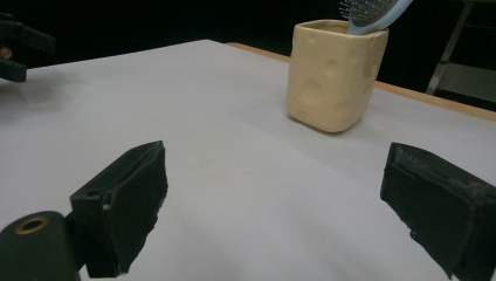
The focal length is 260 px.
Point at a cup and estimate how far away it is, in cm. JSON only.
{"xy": [332, 76], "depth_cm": 26.0}
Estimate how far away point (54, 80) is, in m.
0.430
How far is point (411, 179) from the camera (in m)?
0.077
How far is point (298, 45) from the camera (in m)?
0.272
